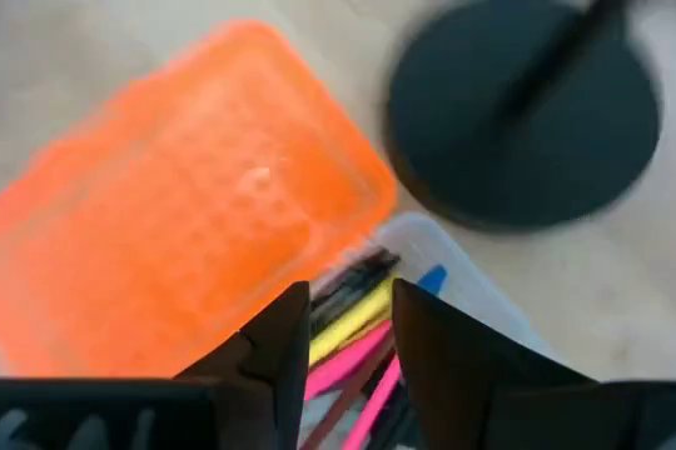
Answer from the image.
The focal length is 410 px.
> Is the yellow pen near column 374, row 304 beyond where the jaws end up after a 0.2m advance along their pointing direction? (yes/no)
No
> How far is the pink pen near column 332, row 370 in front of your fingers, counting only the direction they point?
0.061m
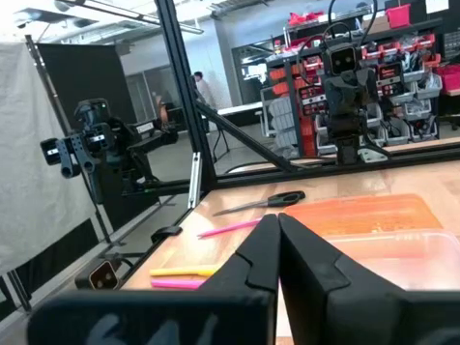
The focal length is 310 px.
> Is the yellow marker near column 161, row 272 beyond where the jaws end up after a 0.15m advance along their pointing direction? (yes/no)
Yes
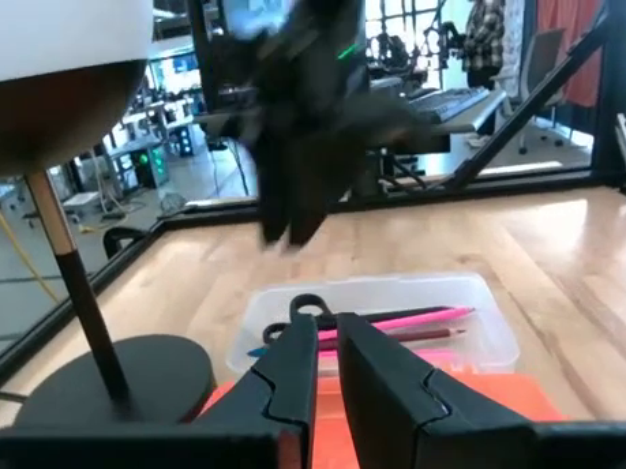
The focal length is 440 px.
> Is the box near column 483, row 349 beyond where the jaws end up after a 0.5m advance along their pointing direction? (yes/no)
No
